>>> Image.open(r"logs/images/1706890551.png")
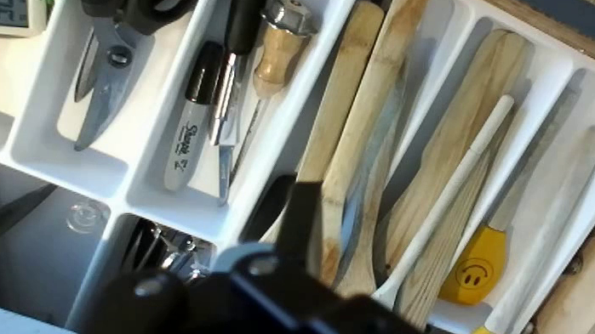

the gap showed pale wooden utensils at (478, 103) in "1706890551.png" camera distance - 20.2 inches
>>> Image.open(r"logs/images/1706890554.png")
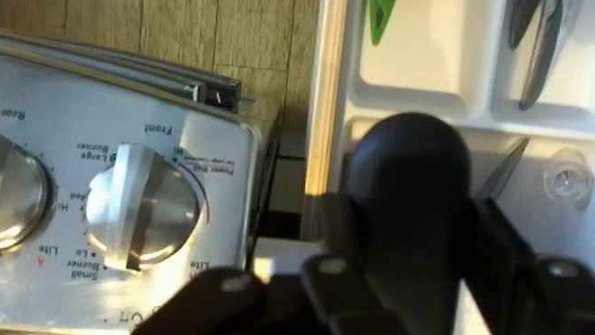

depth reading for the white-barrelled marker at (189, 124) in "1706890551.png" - 21.1 inches
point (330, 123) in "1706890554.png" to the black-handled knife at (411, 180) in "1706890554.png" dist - 9.4 inches
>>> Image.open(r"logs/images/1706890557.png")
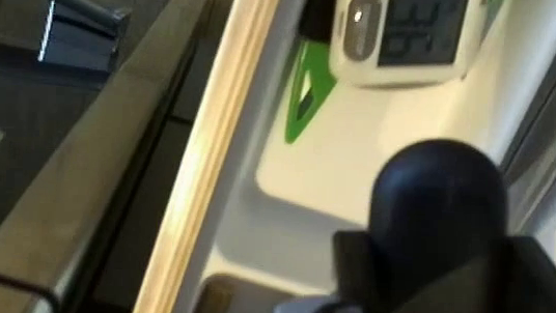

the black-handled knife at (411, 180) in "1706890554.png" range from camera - 6.2 inches
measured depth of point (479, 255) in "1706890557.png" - 6.1 inches
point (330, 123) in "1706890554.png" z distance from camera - 15.5 inches
